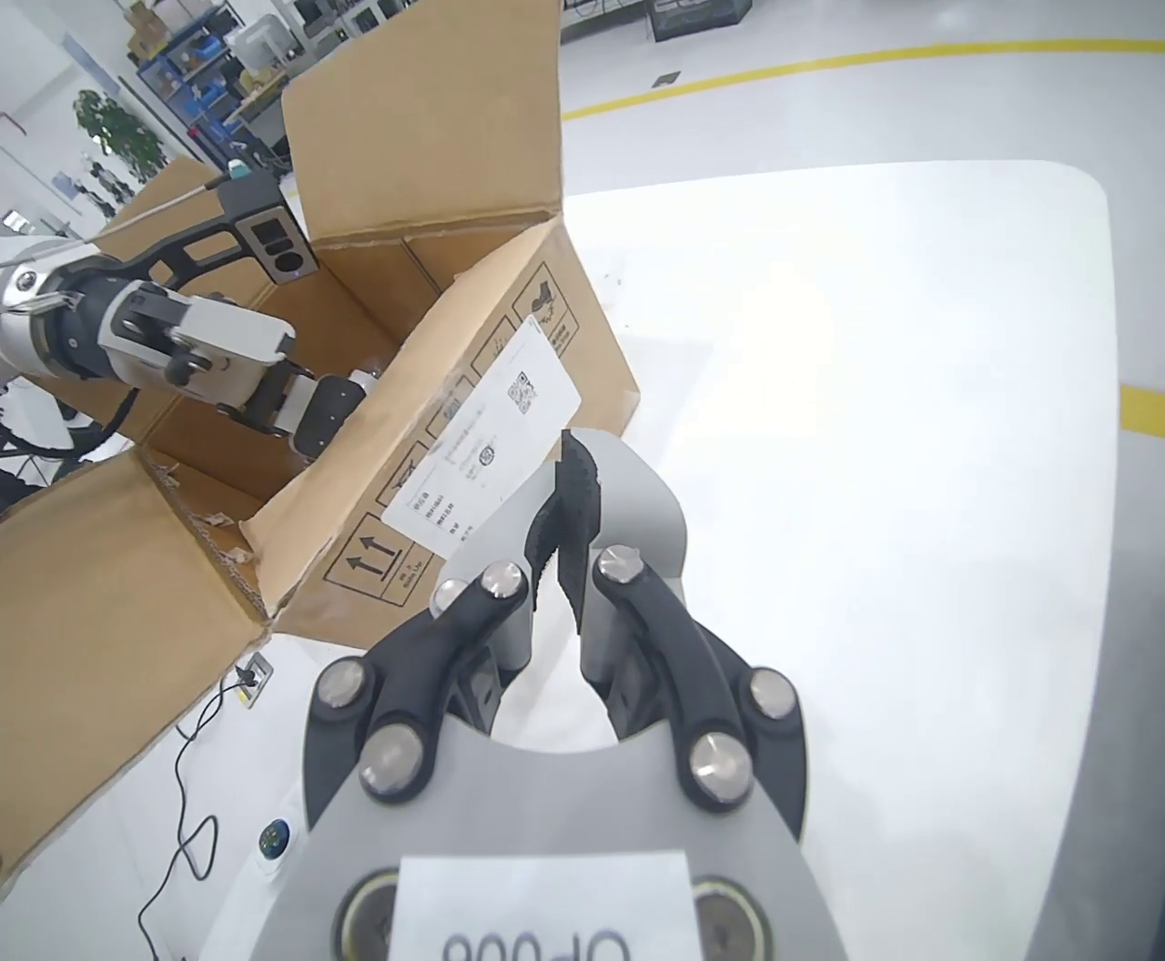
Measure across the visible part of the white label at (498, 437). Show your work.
True size ≈ 12.7 cm
Edges: (420, 544), (557, 357)
Apparent size = √((557 - 420)² + (544 - 357)²) = 232 px
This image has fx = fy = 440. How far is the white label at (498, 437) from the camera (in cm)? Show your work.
Distance = focal length · true size / apparent size = 440 · 12.7 / 232 = 24.1 cm
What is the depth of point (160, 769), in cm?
117.2
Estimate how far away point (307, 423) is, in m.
0.282
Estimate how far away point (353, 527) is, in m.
0.187
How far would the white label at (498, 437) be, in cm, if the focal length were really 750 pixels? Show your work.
Distance = focal length · true size / apparent size = 750 · 12.7 / 232 = 41.1 cm
